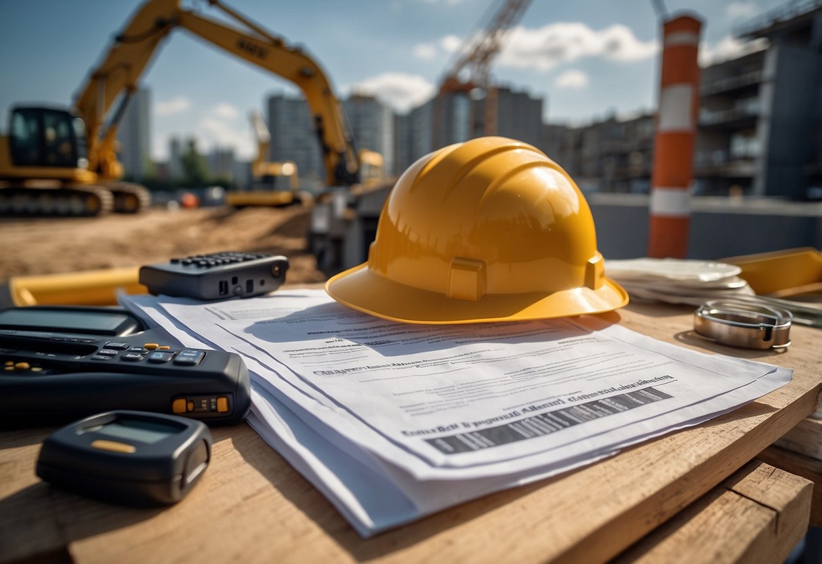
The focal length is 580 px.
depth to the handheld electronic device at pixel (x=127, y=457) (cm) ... 27.3
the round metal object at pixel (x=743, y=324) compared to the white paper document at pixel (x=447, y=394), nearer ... white paper document
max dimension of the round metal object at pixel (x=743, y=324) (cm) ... 8.6
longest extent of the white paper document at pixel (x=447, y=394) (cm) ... 42.6
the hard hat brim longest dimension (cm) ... 27.8
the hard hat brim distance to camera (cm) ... 51.6
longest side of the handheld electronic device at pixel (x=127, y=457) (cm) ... 8.4
